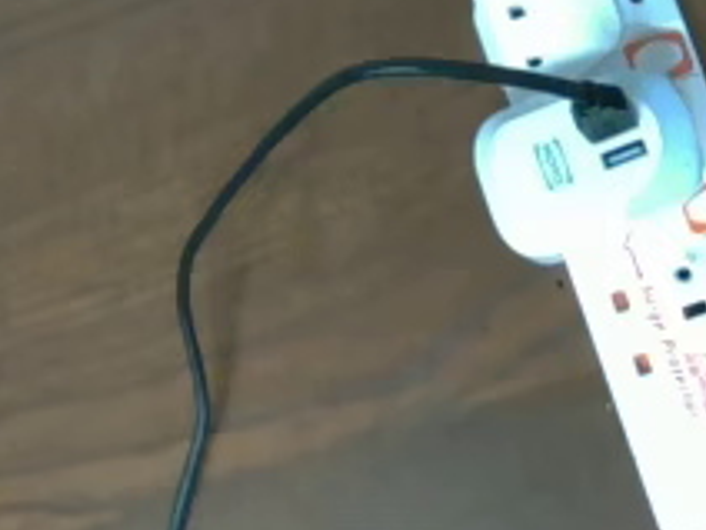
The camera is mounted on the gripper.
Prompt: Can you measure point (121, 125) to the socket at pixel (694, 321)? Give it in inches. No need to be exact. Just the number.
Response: 9

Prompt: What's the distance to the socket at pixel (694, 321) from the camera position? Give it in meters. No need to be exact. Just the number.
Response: 0.35

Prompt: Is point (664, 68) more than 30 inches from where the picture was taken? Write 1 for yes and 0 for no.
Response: 0

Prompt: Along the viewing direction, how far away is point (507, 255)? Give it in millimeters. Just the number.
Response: 395

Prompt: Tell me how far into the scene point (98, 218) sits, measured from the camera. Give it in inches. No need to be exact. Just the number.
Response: 18

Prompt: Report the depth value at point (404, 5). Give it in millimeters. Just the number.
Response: 419

